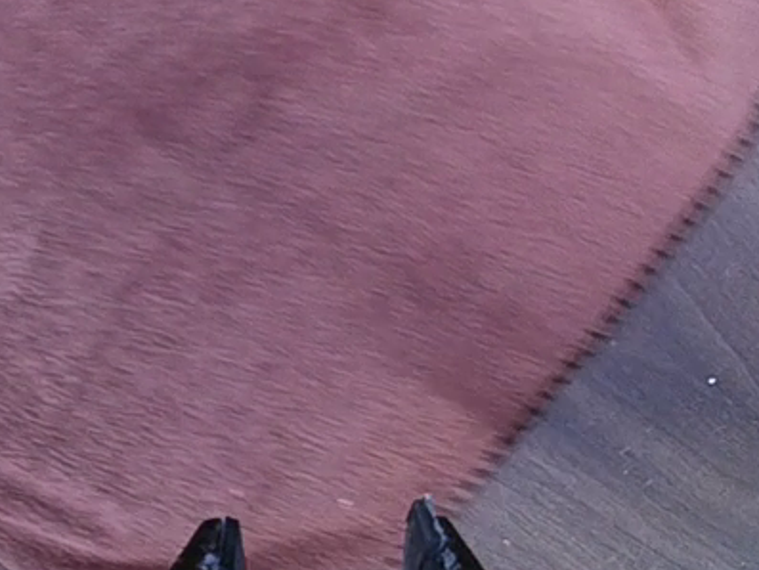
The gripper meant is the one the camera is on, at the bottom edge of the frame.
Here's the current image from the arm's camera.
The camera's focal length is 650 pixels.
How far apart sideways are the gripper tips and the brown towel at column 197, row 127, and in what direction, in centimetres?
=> 2.7 centimetres left.
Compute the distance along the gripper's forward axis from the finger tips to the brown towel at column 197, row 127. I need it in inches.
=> Roughly 2.8 inches.
